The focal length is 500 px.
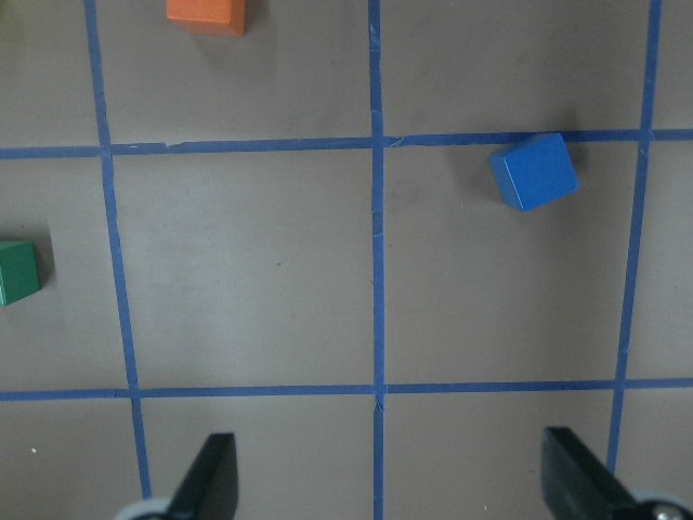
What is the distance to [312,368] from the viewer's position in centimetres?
49.7

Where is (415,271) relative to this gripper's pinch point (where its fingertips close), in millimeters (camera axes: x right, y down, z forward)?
(51, -47, 314)

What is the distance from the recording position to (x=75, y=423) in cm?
51.3

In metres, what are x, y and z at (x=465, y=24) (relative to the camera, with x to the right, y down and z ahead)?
(0.099, -0.200, 0.427)

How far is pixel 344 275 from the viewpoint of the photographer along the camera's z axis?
47.6 cm

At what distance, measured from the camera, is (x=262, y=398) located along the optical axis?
0.505m

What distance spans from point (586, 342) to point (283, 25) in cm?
40.5

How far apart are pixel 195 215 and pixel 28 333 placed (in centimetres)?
20.8

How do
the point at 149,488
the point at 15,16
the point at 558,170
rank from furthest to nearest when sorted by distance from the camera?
the point at 149,488, the point at 15,16, the point at 558,170

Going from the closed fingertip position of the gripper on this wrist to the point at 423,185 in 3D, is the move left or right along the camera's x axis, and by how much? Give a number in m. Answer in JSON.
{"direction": "right", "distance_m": 0.056}

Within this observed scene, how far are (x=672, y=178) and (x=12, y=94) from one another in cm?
59.6

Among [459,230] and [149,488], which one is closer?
[459,230]

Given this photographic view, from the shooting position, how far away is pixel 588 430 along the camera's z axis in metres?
0.508

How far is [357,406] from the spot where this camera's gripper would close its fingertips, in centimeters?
35.7

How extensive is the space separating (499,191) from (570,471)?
35.9cm

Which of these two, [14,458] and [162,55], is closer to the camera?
[162,55]

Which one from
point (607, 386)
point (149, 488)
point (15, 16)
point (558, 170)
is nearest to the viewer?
point (558, 170)

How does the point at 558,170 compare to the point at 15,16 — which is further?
the point at 15,16

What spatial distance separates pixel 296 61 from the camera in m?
0.436

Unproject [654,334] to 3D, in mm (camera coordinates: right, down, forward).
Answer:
(295, 72, 484)

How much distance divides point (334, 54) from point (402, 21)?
0.210 feet

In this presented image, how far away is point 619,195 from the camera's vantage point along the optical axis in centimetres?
45.6

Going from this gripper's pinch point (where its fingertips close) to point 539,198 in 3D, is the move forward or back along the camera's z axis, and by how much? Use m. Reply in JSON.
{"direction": "forward", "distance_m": 0.247}

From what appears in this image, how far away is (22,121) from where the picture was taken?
450 mm

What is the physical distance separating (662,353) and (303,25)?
0.454 metres

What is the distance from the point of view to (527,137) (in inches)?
17.57

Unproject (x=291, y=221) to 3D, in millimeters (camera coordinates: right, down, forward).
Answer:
(-53, -36, 466)
